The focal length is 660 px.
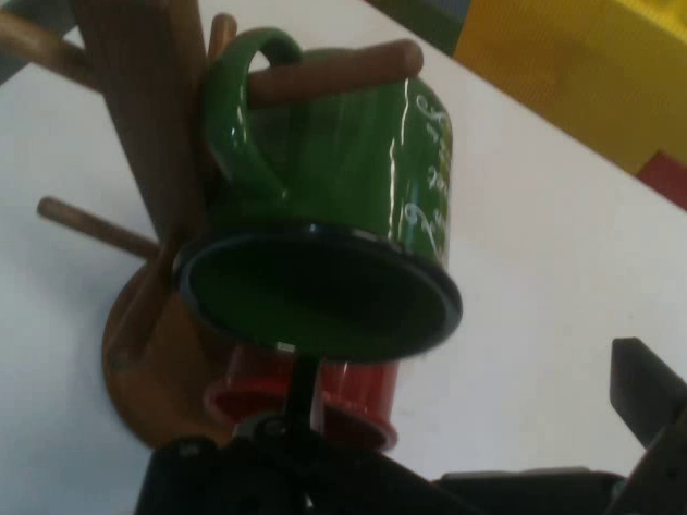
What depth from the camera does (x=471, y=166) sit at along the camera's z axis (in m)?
0.504

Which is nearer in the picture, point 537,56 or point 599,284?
point 599,284

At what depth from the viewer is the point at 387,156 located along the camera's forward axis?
0.641ft

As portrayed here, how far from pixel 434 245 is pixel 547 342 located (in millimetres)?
284

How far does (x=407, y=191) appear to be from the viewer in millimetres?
194

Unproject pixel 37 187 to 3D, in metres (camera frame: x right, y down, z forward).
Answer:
(-0.211, -0.048, 0.460)

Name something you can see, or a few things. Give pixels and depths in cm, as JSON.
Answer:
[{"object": "green mug", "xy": [345, 161], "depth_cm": 19.0}, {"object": "wooden mug tree", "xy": [143, 161], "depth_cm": 20.3}]

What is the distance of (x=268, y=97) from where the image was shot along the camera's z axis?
17.6cm

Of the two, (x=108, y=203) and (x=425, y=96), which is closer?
(x=425, y=96)

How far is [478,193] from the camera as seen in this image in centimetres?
49.4

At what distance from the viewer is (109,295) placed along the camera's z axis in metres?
0.433

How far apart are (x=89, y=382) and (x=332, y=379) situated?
0.624 ft

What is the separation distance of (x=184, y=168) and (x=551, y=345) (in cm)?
32.2

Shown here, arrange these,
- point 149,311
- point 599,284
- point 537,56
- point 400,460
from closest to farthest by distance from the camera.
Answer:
point 149,311 → point 400,460 → point 599,284 → point 537,56

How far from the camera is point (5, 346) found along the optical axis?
41.4 cm

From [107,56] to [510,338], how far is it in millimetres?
349

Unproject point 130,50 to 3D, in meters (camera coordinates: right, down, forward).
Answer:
(-0.050, -0.049, 0.156)

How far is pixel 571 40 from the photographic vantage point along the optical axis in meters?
0.830
